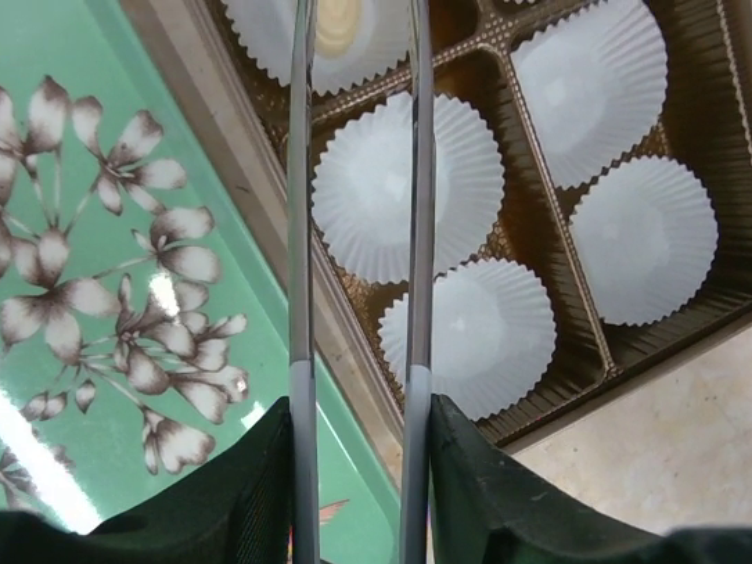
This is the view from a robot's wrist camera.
Q: Would lifting the gold tray at pixel [718, 110] straight up in the picture leave it on the left side of the image?
A: no
Q: If the camera pans steadily, which direction, left or right, keeps the gold tray at pixel [718, 110] in view the longest?
A: right
